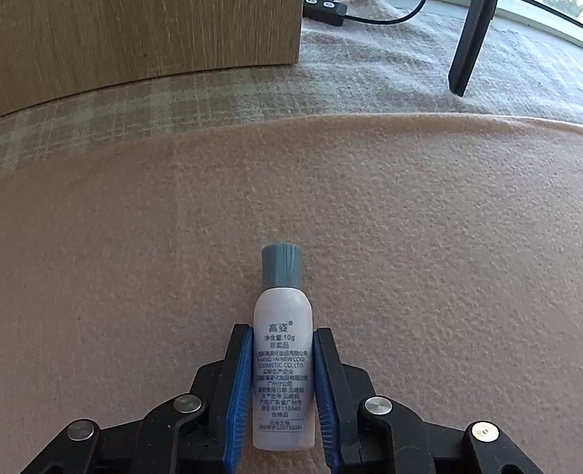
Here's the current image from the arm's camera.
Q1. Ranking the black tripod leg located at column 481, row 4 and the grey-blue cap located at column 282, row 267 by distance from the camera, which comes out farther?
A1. black tripod leg

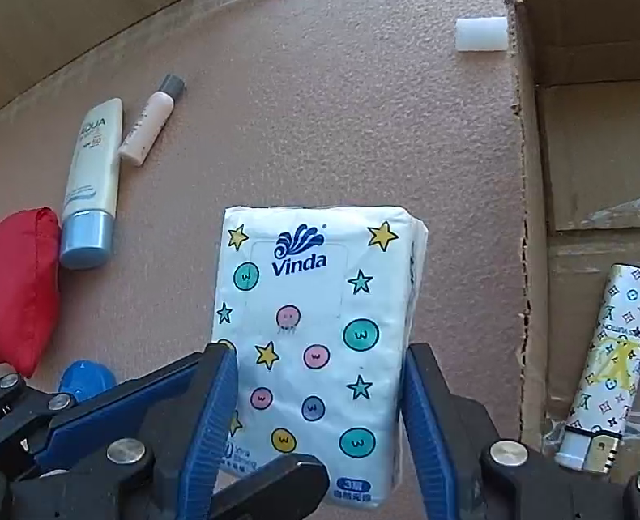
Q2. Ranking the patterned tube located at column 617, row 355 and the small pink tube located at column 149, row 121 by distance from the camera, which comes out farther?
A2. small pink tube

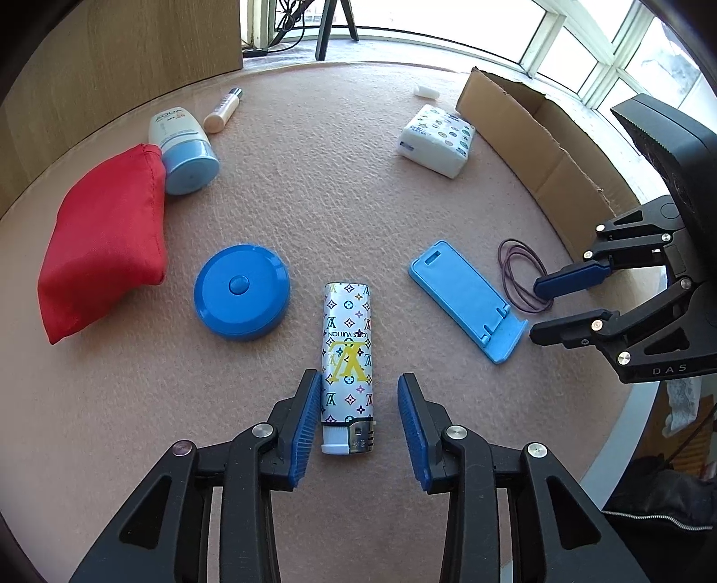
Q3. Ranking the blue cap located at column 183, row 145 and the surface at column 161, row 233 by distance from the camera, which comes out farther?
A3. blue cap located at column 183, row 145

